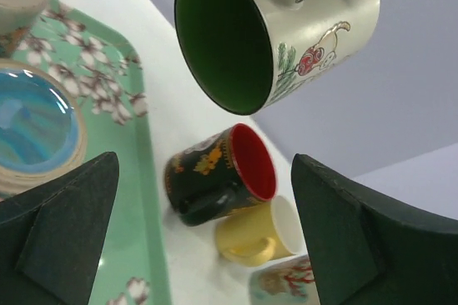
### Scanning this photo from bottom to top, which of the pale yellow cup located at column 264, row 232 or the mug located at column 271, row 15 do you reach last?
A: the pale yellow cup
B: the mug
B

### For which would a laser rangefinder at the camera measure a longer light flight time: the pale yellow cup or the mug?
A: the pale yellow cup
B: the mug
A

